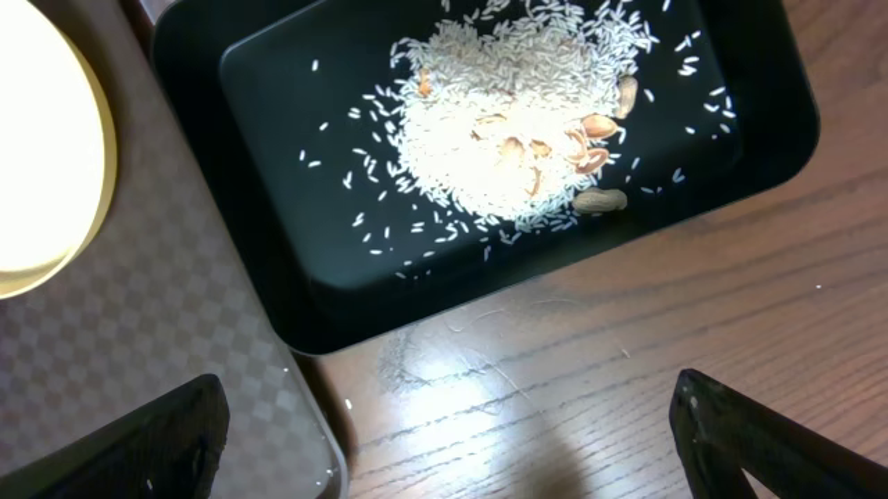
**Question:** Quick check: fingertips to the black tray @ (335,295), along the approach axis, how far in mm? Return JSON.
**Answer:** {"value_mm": 159}

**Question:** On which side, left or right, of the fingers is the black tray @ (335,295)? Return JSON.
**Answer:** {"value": "left"}

